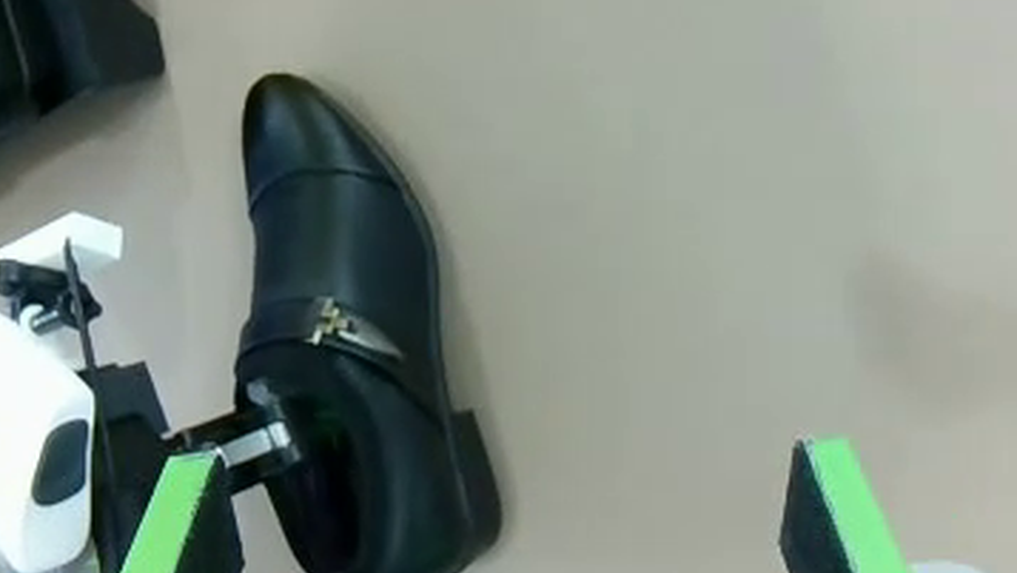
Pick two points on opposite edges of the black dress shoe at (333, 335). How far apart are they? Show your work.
Actual span: about 9.9 cm
Edge pixels: (236, 361), (437, 309)
Span in the image = sqrt((437 - 236)^2 + (361 - 309)^2) = 208 px
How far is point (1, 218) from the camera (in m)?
0.683
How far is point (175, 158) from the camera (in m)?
0.610
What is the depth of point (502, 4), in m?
0.518
